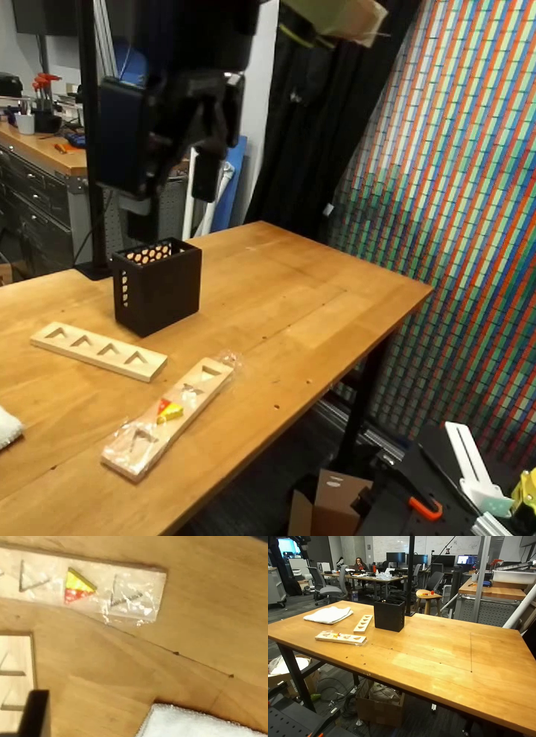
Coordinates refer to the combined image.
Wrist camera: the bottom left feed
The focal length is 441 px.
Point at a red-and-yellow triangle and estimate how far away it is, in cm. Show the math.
Location: (79, 587)
Endpoints: (64, 585), (94, 585)
Apparent size = 94 − 64 = 30 px
True size ≈ 3.0 cm
Depth = focal length × true size ÷ apparent size = 441 × 3.0 ÷ 30 = 44.1 cm
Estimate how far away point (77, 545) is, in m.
0.451
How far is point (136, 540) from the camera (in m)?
0.443
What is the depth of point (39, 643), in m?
0.503
